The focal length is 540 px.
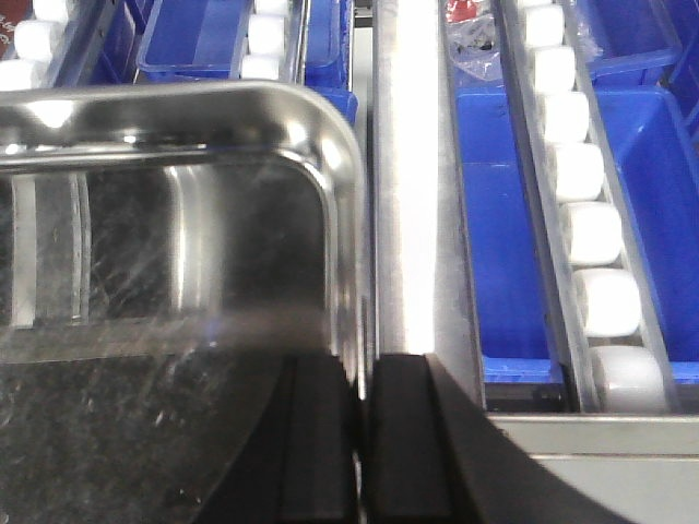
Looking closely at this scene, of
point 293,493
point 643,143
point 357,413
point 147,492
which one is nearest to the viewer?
point 293,493

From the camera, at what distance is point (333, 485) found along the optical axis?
0.261 ft

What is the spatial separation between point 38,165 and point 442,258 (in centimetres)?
16.8

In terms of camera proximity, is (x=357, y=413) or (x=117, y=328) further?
(x=117, y=328)

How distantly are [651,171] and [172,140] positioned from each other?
2.430ft

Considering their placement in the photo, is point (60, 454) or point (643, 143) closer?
point (60, 454)

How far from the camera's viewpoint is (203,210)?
0.20m

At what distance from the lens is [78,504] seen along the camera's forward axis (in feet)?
0.55

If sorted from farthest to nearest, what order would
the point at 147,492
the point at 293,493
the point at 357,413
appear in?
1. the point at 147,492
2. the point at 357,413
3. the point at 293,493

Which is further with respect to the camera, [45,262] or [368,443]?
[45,262]

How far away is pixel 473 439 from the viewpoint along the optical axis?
0.08 metres

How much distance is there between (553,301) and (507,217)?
23.73 inches

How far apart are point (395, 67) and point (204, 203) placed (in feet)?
0.42

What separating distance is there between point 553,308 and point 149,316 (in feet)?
0.56

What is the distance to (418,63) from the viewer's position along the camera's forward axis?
0.896 feet

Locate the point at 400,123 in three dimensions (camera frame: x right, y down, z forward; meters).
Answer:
(0.024, -0.057, 0.257)

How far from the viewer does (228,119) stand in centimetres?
20.4

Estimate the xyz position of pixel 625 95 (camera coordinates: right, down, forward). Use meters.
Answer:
(0.397, -0.214, 0.782)

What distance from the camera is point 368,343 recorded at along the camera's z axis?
0.17m

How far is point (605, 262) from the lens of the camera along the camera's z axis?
0.24m

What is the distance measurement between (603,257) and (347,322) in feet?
0.43

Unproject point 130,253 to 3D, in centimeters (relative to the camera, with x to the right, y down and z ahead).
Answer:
(-8.4, 0.4, 20.8)

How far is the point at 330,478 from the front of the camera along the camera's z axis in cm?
8.1
